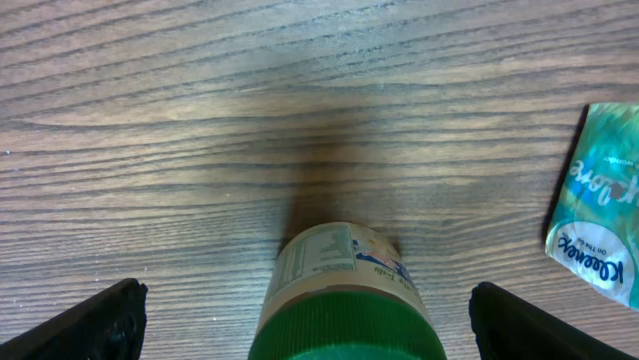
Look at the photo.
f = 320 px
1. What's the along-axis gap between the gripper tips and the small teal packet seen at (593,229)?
Looks like 0.042 m.
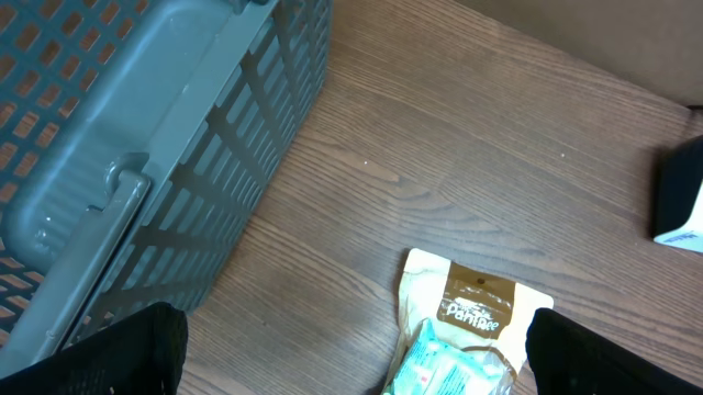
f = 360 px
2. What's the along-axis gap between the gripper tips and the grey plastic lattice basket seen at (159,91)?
Looks like 0.361 m.
